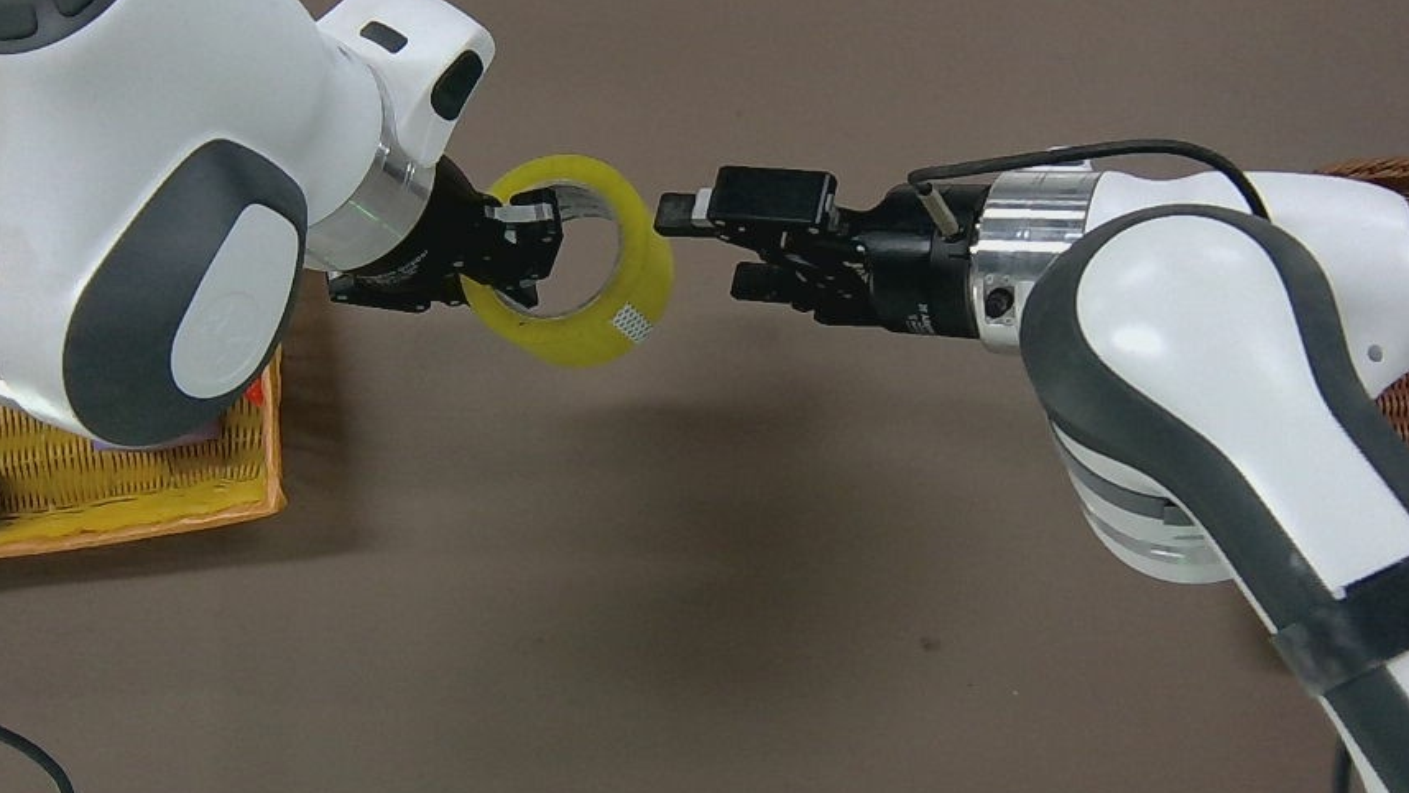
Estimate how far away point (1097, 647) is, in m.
0.838
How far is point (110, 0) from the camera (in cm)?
33.0
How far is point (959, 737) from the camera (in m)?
0.835
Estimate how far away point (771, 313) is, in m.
0.854
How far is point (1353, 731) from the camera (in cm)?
32.0
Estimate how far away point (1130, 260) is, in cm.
37.4
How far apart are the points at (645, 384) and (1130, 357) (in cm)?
52.7
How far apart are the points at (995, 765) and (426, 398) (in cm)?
50.4
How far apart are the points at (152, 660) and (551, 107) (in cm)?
50.8
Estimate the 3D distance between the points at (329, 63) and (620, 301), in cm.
22.4
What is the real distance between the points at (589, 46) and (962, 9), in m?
0.293
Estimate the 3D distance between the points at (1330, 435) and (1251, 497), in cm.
3.0
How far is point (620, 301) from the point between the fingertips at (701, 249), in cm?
5.6
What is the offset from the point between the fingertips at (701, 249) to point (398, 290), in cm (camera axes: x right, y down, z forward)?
-14.3, 3.1, -8.6
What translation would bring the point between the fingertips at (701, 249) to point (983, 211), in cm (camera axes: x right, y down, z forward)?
13.1, -0.2, -11.6
